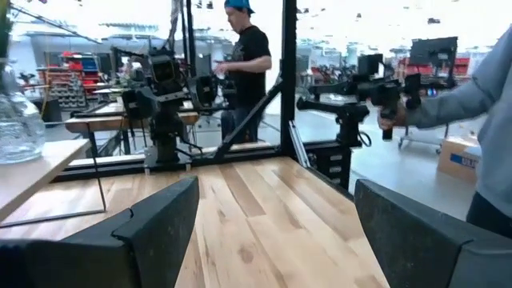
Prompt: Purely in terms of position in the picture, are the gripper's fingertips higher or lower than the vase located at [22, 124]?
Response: lower

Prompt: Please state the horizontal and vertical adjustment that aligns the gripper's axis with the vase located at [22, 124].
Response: left 0.325m and down 0.034m

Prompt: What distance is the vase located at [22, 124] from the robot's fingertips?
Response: around 0.402m

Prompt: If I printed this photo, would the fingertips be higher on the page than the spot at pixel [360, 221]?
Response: yes

